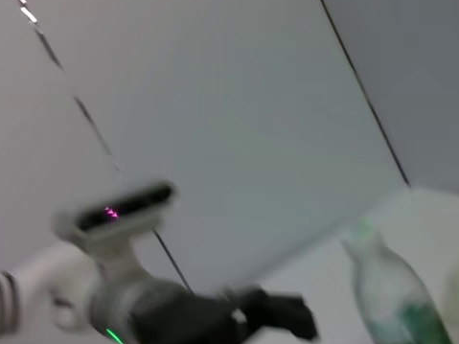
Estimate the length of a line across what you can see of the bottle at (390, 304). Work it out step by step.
True size ≈ 5.7 cm
Opposite edges: (363, 318), (425, 288)
Size in pixels = sqrt((425 - 363)^2 + (318 - 288)^2) = 69 px
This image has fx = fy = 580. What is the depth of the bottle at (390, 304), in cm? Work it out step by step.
Distance from the camera = focal length * true size / size in pixels = 580 * 5.7 / 69 = 47.9 cm
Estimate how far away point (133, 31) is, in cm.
86.2
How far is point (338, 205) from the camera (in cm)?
99.7
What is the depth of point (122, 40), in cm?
85.7
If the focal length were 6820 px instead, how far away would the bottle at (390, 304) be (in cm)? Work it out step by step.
Distance from the camera = focal length * true size / size in pixels = 6820 * 5.7 / 69 = 563.4 cm
